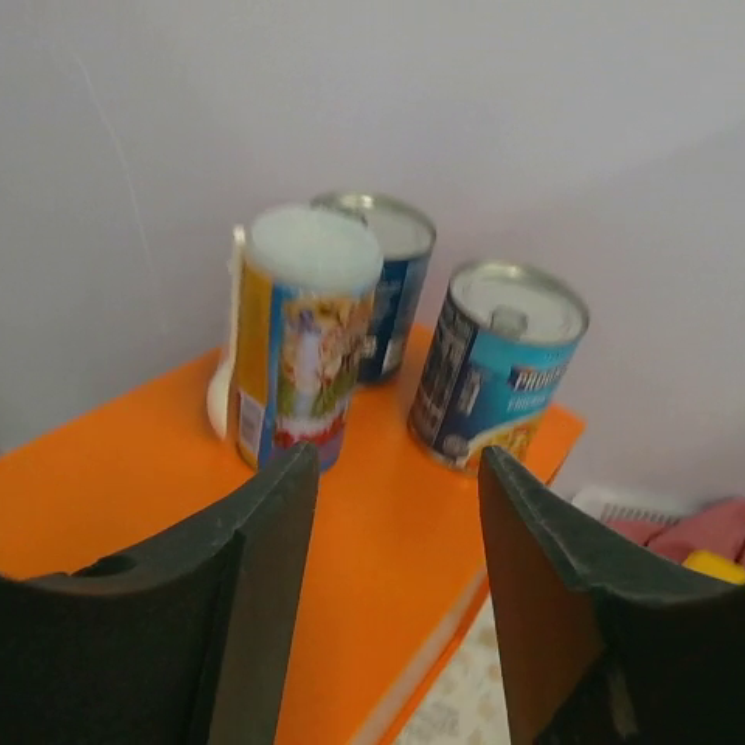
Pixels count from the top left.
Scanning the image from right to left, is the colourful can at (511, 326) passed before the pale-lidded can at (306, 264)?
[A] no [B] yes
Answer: [B] yes
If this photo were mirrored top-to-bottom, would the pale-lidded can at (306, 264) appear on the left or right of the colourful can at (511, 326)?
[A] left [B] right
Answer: [A] left
